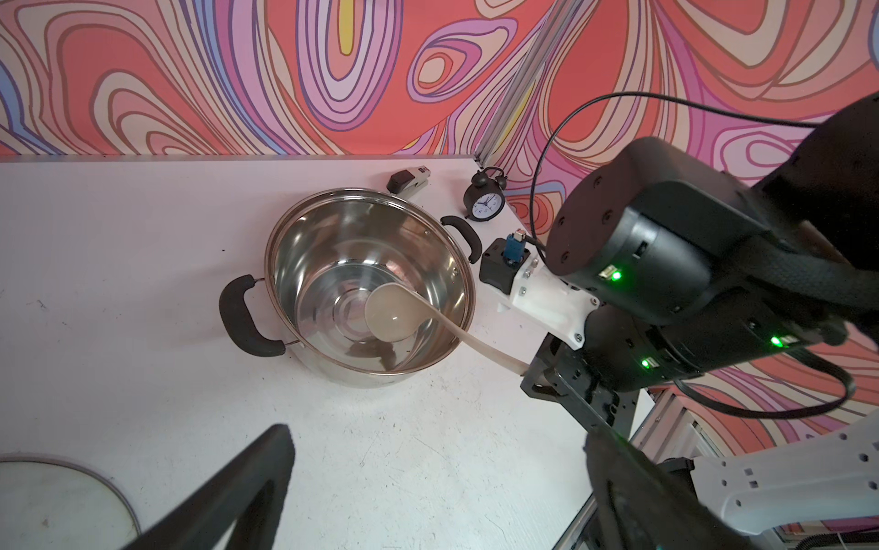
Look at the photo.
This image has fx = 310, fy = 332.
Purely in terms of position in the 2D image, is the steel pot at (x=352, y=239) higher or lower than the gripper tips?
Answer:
The steel pot at (x=352, y=239) is higher in the 2D image.
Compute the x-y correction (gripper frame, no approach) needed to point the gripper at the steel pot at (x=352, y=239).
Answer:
It's 13.4 cm to the left and 8.4 cm down in the gripper's frame.
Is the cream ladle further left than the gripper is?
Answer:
Yes.
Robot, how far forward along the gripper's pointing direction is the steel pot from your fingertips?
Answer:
Still 37.5 cm.
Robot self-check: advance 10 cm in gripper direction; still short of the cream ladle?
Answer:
Yes.
